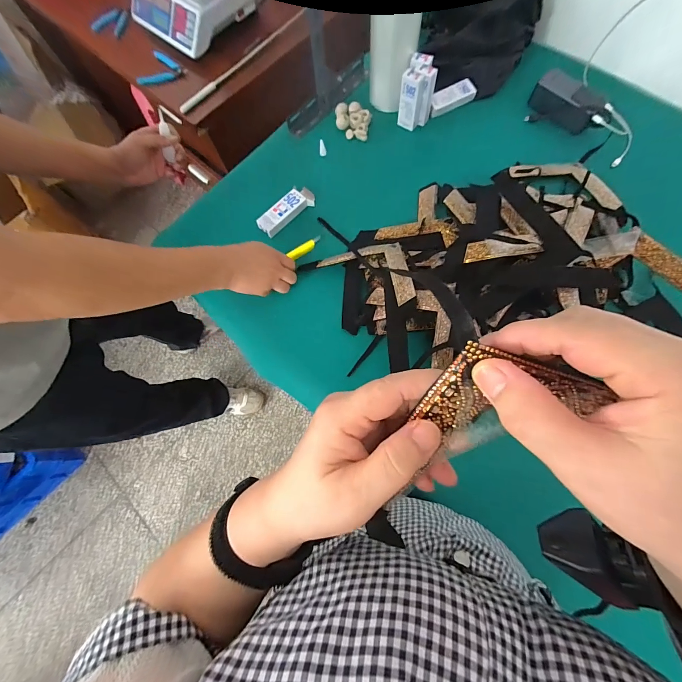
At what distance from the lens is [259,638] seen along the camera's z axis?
17.1cm

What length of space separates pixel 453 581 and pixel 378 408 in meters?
0.119

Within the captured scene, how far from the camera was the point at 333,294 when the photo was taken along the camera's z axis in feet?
1.998

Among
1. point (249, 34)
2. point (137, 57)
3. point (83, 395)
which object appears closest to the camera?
point (83, 395)

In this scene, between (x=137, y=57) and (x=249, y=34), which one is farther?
(x=137, y=57)

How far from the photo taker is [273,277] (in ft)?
1.761

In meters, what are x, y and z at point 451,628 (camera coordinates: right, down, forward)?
(0.056, 0.147, 0.165)

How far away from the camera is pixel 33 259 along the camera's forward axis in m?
0.290

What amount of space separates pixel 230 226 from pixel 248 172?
12.0 cm

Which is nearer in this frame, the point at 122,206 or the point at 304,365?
the point at 304,365

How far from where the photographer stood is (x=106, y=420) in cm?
78.4

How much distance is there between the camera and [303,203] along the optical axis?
0.624 metres

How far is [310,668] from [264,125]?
113.7cm

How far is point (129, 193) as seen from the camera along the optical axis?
1.495 meters

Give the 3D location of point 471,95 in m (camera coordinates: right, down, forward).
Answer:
(0.267, -0.504, 0.664)

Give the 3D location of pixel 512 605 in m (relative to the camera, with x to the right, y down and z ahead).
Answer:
(0.100, 0.154, 0.189)

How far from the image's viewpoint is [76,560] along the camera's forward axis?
1.133 meters

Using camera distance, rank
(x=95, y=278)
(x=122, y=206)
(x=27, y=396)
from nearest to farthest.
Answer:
(x=95, y=278) < (x=27, y=396) < (x=122, y=206)

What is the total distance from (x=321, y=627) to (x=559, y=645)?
12.5cm

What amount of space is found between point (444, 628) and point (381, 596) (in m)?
0.033

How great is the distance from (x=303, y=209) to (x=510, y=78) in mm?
530

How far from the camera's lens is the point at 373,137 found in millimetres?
677

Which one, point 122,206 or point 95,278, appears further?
point 122,206
